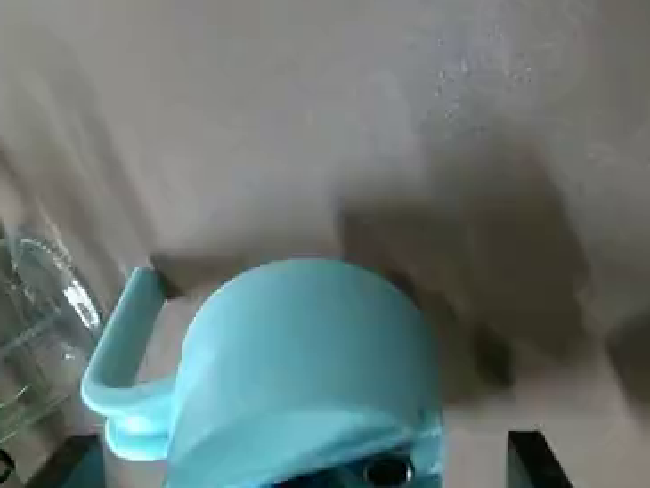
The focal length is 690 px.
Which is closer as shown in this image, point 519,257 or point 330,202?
point 519,257

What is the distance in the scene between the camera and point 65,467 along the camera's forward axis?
0.129 metres

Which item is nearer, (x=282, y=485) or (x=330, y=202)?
(x=282, y=485)

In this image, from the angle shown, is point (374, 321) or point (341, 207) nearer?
point (374, 321)

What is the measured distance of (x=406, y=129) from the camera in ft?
0.484

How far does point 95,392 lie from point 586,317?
0.429 feet

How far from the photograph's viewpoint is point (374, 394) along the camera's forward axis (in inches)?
5.35

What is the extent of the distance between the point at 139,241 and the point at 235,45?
0.107 m

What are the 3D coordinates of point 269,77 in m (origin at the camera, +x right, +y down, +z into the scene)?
(-0.013, -0.041, 0.167)

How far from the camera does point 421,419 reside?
138mm

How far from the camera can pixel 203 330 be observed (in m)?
0.166

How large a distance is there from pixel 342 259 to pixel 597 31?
0.302 feet

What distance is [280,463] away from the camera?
0.441 feet

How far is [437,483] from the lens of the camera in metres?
0.143

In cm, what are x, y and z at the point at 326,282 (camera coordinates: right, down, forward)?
(0.1, 0.9, 16.1)

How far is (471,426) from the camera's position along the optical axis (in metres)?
0.184

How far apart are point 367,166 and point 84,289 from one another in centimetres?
18.7
